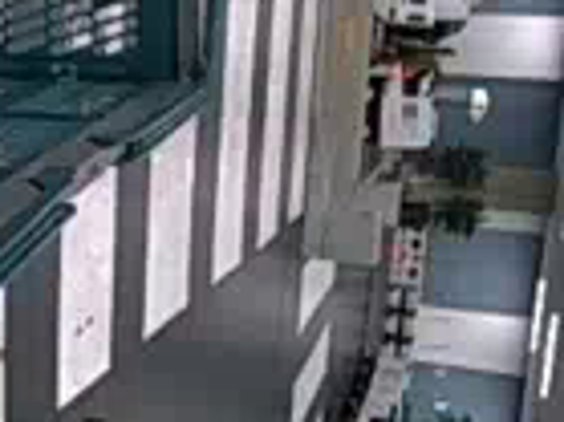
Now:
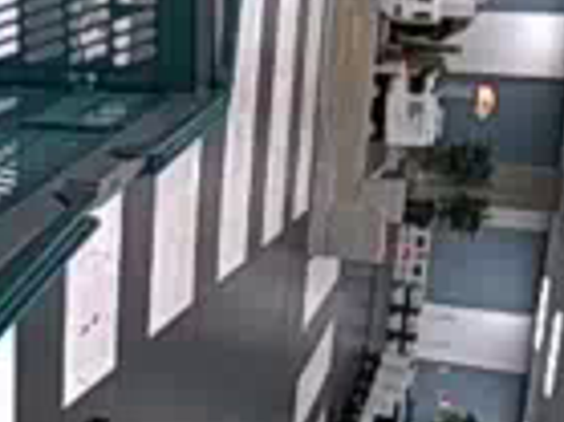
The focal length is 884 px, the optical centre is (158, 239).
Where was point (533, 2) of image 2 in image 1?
[527, 4]
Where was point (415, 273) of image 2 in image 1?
[411, 276]
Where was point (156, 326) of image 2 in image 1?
[151, 328]
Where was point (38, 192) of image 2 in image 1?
[13, 178]
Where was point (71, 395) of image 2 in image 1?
[66, 396]
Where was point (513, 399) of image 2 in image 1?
[509, 401]
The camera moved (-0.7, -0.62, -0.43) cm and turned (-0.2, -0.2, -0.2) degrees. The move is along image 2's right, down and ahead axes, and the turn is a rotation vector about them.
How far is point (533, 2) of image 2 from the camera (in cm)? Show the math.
Match in image 1: (527, 4)
Lens distortion: small
Without the rotation = (527, 4) rotated by (0.2, 0.2, 0.2) degrees = (532, 2)
Disparity in x = 532 - 533 = -1 px, too small to triangulate
Depth by eye: about 1295.2 cm
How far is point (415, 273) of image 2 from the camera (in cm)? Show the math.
Match in image 1: (411, 276)
Lens distortion: small
Without the rotation = (411, 276) rotated by (0.2, 0.2, 0.2) degrees = (414, 274)
Disparity in x = 414 - 415 = -1 px, too small to triangulate
Depth by eye: about 1381.0 cm
